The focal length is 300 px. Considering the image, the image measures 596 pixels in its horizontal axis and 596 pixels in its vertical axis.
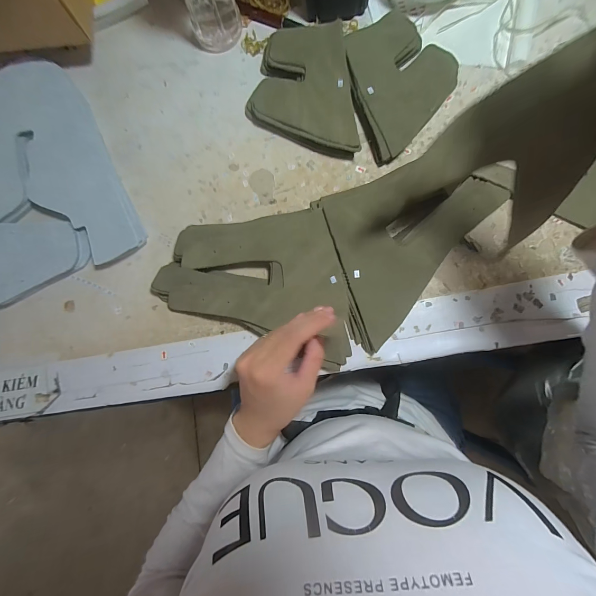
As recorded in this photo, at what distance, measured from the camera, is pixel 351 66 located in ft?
1.112

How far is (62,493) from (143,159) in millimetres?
1552

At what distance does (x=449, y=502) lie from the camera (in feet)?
0.585

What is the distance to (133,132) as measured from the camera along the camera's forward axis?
36.8 cm

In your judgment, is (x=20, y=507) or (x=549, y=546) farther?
(x=20, y=507)

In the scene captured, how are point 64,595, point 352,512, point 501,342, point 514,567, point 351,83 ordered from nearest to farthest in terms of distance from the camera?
point 514,567, point 352,512, point 501,342, point 351,83, point 64,595

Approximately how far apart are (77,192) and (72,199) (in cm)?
1.0

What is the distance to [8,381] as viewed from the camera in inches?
13.45

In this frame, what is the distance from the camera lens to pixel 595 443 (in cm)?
27.1

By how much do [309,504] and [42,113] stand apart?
509 millimetres

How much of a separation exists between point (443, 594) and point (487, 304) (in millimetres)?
250

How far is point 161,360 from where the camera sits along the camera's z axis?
0.331m

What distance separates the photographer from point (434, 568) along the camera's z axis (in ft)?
0.499

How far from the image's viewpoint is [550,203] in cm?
23.5

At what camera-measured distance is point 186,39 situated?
1.254ft

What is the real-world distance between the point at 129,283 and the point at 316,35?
0.355 meters

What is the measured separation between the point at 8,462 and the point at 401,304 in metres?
1.756

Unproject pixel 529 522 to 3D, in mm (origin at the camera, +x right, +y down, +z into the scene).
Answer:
(128, 124, 166)

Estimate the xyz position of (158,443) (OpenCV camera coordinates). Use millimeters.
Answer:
(-556, 577, 1198)

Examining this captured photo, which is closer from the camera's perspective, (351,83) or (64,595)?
(351,83)

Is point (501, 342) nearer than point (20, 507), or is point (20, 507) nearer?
point (501, 342)

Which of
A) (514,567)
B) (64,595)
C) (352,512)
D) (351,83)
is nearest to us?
(514,567)

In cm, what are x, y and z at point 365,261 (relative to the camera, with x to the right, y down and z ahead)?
(7.1, -3.8, 31.4)
